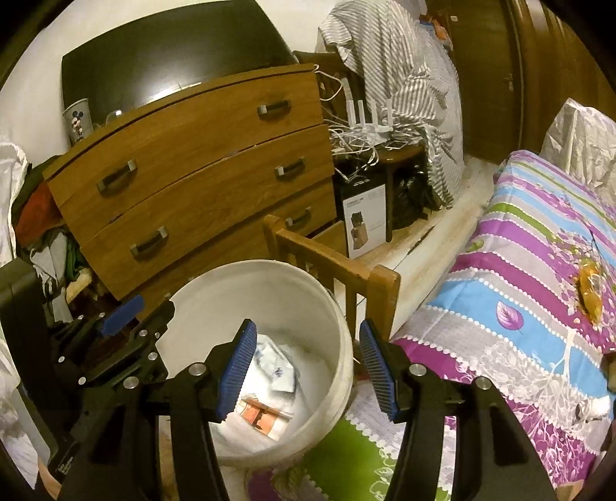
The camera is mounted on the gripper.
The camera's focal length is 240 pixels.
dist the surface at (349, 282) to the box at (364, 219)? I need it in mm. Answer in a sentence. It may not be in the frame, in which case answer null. It comes to 687 millimetres.
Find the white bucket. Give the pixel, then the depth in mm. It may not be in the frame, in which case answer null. (338, 327), 211 millimetres
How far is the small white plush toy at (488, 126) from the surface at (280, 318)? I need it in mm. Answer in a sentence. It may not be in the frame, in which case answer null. null
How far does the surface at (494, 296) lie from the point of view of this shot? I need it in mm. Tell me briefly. Close to 220 millimetres.
